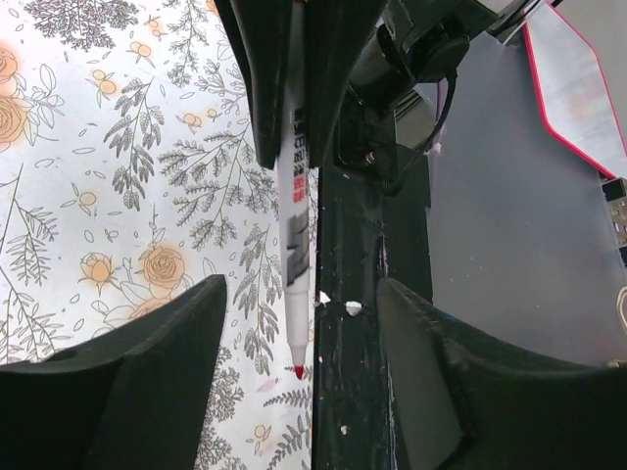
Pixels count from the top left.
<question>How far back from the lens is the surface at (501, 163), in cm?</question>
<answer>About 48 centimeters.</answer>
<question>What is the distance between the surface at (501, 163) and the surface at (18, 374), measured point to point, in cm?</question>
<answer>~53 centimeters</answer>
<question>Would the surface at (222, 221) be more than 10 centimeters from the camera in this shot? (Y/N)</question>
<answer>Y.</answer>
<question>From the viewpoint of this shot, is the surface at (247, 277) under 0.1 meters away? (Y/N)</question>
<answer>N.</answer>
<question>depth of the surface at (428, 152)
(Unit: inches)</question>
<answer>Depth: 17 inches.</answer>
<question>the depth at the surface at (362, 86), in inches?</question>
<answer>14 inches from the camera.</answer>
